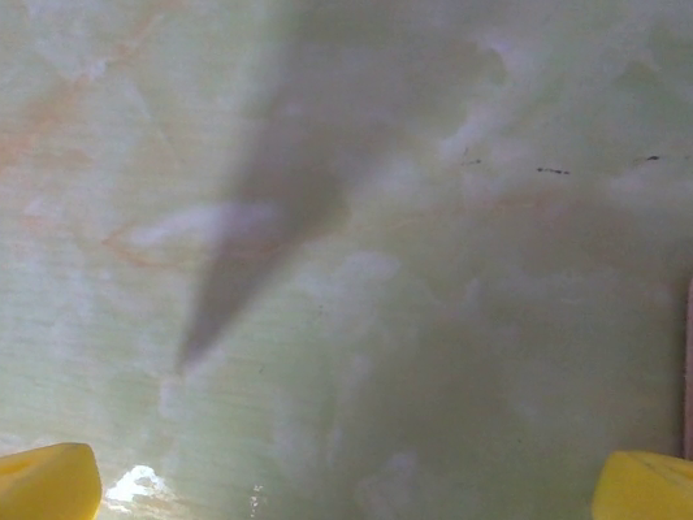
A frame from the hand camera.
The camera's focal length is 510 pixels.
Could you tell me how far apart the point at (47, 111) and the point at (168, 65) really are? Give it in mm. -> Around 27 millimeters
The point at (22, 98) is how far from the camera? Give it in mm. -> Around 106 millimeters
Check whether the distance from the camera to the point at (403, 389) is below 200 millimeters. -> Yes
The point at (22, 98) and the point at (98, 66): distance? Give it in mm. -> Around 18 millimeters
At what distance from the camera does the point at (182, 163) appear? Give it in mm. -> Around 101 millimeters
